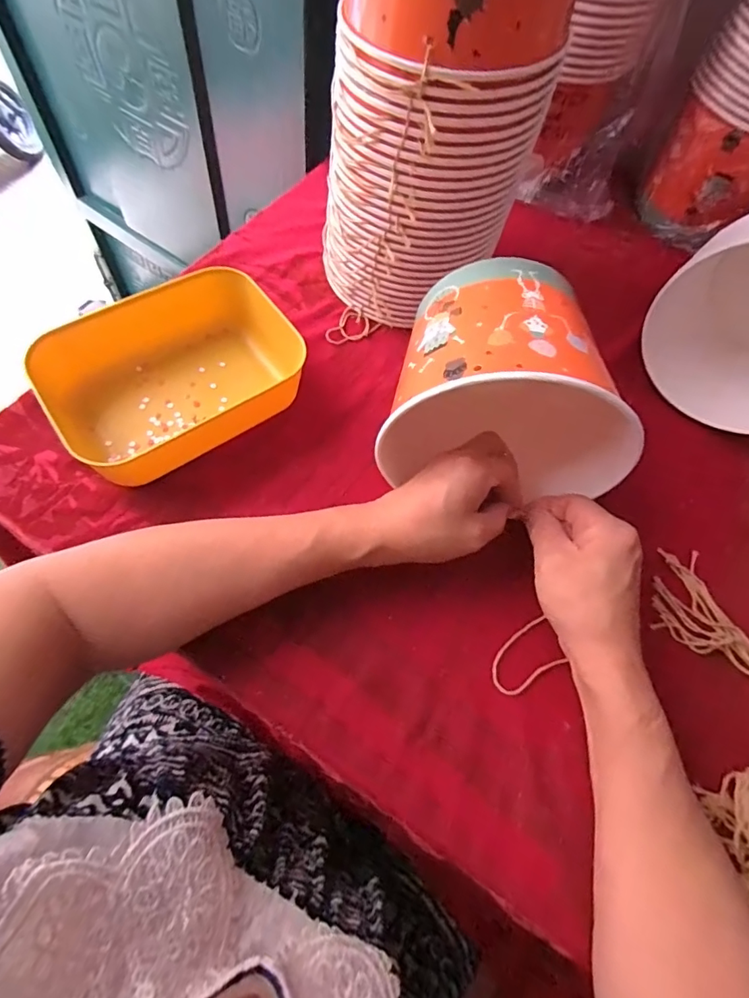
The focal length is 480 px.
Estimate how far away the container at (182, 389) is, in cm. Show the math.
Edges: (55, 432), (281, 311)
Real span ≈ 21.5 cm
Span in pixels = √((281 − 55)² + (432 − 311)²) = 256 px
Distance = focal length × real span ÷ span in pixels = 480 × 21.5 ÷ 256 = 40.3 cm
